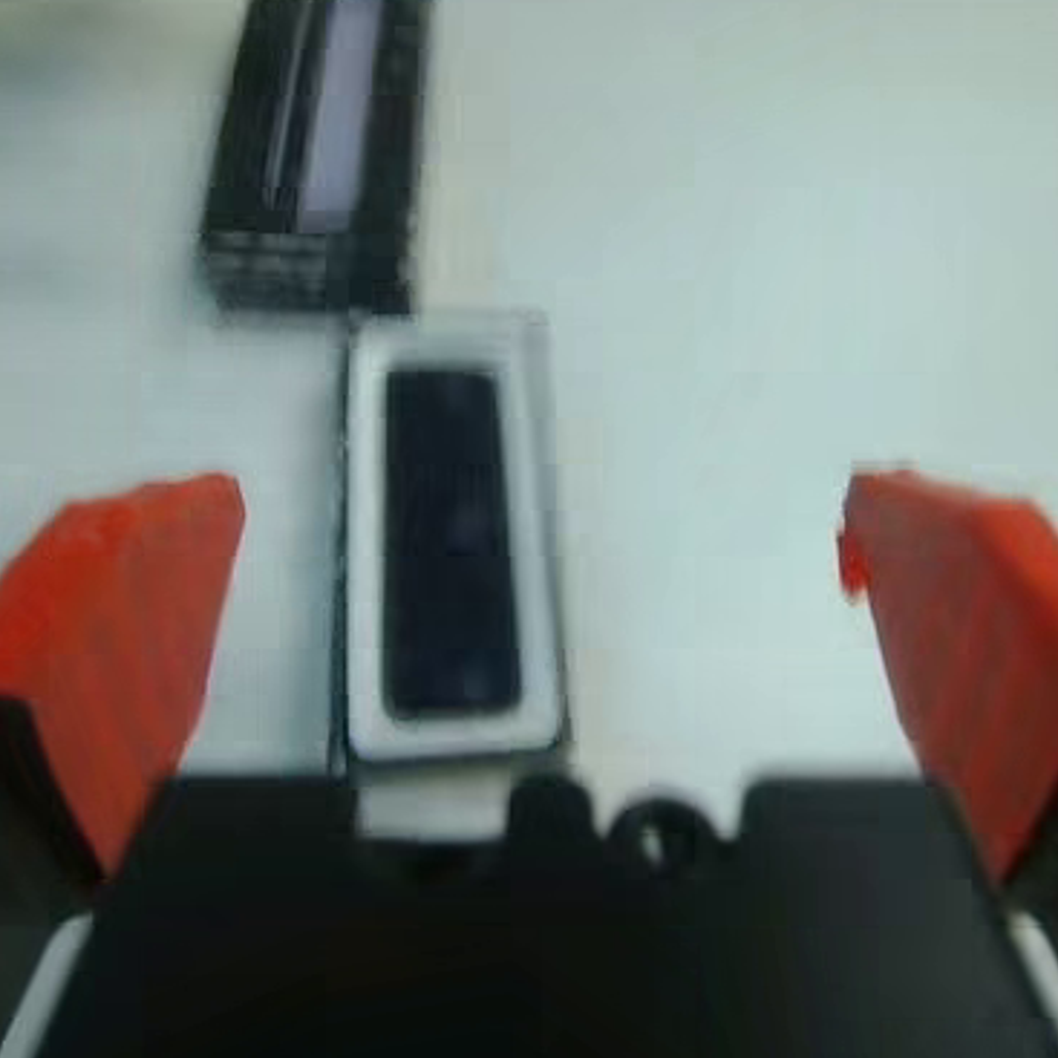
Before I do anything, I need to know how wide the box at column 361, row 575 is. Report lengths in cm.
approx. 4.6 centimeters
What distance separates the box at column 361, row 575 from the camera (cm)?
approx. 17.9 centimeters
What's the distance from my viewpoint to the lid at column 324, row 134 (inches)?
approx. 8.7 inches
